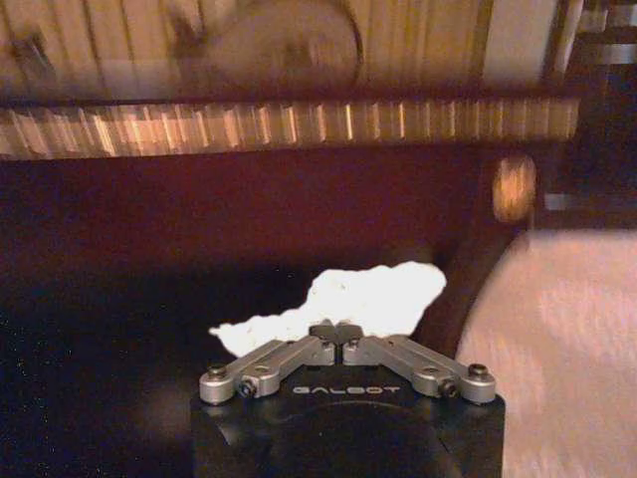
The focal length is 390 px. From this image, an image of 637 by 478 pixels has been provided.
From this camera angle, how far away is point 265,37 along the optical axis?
165.2 cm

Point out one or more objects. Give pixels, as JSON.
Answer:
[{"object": "bench", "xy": [299, 125]}]
